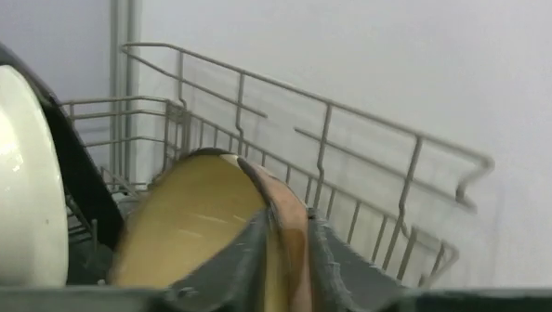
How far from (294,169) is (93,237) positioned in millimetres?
204

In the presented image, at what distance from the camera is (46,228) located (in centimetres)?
27.7

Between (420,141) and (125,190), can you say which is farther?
(125,190)

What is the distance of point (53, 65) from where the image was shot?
0.533m

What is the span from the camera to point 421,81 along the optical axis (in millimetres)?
335

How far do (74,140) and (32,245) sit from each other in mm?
78

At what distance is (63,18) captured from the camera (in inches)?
20.56

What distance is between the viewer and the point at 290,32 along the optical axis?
0.411m

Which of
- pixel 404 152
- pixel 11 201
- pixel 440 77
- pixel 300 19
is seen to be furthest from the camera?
pixel 300 19

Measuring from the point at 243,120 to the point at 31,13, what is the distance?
0.285 metres

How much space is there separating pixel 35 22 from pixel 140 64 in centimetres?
13.2

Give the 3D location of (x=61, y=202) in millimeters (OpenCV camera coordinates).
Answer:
(-143, 32, 273)

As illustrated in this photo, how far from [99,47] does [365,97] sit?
39.3 cm

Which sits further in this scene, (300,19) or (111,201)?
(300,19)

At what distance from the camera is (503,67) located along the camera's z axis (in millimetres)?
292

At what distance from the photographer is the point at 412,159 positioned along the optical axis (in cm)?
34.9

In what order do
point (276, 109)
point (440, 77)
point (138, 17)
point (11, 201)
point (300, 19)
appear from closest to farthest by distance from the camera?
point (11, 201) < point (440, 77) < point (300, 19) < point (276, 109) < point (138, 17)

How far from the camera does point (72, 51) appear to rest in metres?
0.545

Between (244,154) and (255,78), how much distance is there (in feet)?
0.289

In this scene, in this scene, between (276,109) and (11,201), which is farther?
(276,109)

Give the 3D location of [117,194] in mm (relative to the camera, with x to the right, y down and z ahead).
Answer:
(-232, 57, 597)

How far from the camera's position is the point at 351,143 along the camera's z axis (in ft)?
1.277

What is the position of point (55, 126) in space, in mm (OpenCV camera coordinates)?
(-155, -20, 290)
